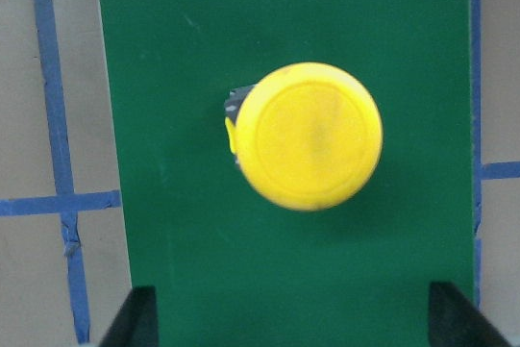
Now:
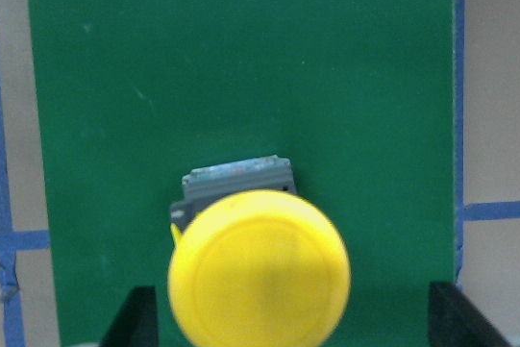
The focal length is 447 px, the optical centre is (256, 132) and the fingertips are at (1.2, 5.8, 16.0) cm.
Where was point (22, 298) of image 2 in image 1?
[83, 253]
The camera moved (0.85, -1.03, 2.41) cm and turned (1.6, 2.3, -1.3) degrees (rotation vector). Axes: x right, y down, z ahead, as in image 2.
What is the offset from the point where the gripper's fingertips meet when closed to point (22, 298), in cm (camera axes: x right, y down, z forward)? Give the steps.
In image 1: (83, 253)
Lens distortion: small
Corrected for the turn = (83, 253) rotated by (-1.6, -2.3, 1.3) degrees = (58, 264)
Shift in x = 58 − 22 = 36 px
Pixels from centre = 58 − 256 = -198 px
Depth = (focal length × move right − pixels from centre × move ahead) / shift = (447 × 0.85 − (-198) × 2.41) / 36 = (379.95 − (-477.18)) / 36 = 857.13 / 36 = 23.8 cm
Right of the camera = (x − centre x) × depth / focal length = (22 − 256) × 23.8 / 447 = -12.5 cm
Down from the camera = (y − centre y) × depth / focal length = (298 − 132) × 23.8 / 447 = 8.8 cm
Offset = (right, down, depth) − fingertips = (-12.5, 8.8, 23.8) − (1.2, 5.8, 16.0) = (-13.7, 3.0, 7.8) cm
Between the fingers? no
